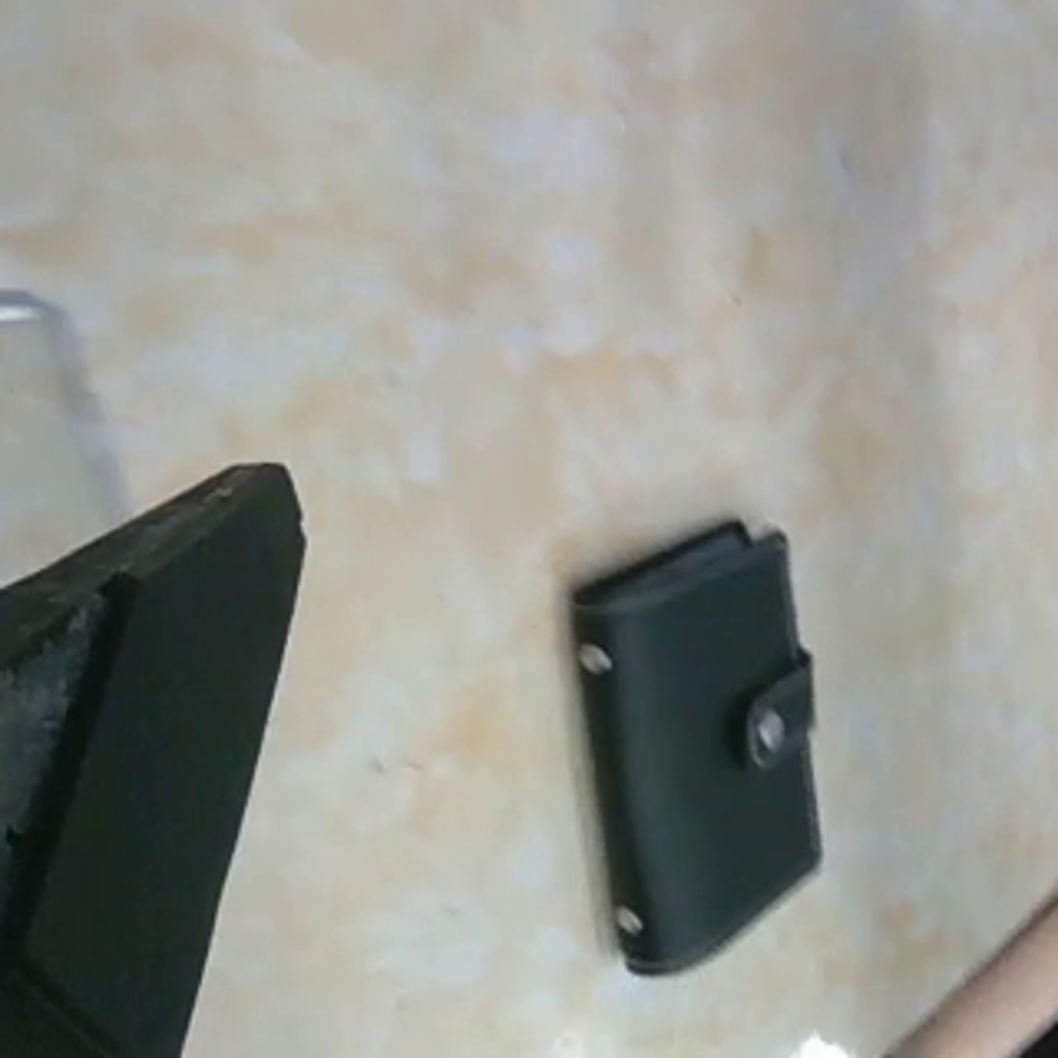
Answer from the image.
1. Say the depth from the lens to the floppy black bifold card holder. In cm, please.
38.3 cm
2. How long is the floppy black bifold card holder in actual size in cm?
11.2 cm
